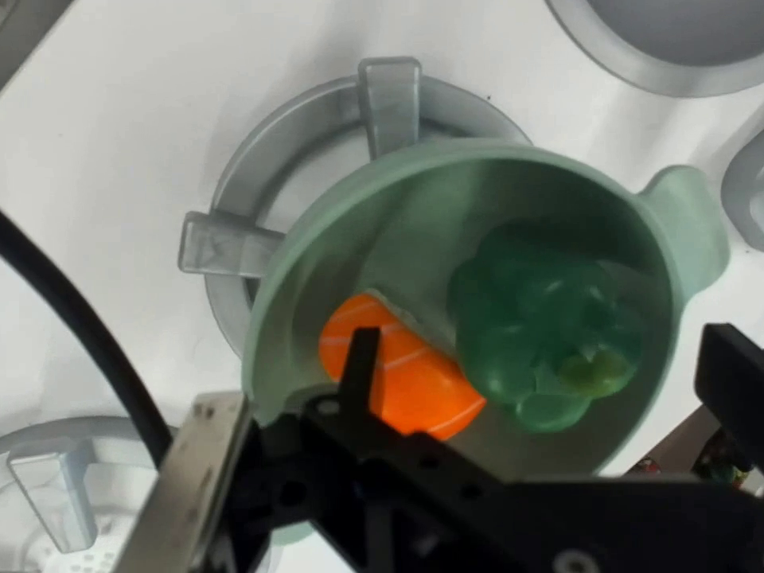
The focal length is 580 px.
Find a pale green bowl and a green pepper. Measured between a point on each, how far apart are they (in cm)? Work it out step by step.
Pale green bowl: pixel (447, 151), depth ~ 12.8 cm
Green pepper: pixel (535, 310), depth ~ 15.0 cm
Offset across the image ~ 4.2 cm
Depth offset = 15.0 - 12.8 = 2.2 cm
Distance = sqrt(offset across the image**2 + depth offset**2) = sqrt(4.2**2 + 2.2**2) = 4.7 cm
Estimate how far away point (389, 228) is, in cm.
17.1
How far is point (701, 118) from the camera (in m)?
0.221
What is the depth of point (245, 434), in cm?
10.5
